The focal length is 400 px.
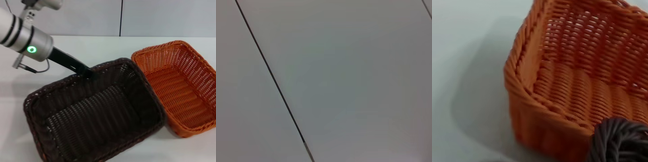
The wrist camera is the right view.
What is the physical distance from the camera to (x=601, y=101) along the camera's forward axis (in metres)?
0.48

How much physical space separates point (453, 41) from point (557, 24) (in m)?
0.12

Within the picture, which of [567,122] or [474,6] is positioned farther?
[474,6]

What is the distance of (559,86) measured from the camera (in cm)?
46.7

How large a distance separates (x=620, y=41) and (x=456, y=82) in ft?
0.67

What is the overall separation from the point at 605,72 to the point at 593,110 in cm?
6.4

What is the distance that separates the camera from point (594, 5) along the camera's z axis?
1.581 feet

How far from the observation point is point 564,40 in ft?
1.62

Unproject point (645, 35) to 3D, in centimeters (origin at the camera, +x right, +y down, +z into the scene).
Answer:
(12.1, -5.3, 49.4)

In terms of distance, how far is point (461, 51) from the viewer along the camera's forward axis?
0.45 m

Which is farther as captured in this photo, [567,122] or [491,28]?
[491,28]

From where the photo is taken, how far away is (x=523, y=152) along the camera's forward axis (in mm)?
389

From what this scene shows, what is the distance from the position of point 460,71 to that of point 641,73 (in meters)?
0.22

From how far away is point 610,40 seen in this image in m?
0.50

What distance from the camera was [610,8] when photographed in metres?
0.48

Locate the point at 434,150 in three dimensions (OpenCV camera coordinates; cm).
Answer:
(-9.4, 6.2, 35.1)

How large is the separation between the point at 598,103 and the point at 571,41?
3.24 inches

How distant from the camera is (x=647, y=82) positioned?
513mm

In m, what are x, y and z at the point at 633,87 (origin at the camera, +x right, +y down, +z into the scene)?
(0.113, 0.008, 0.512)
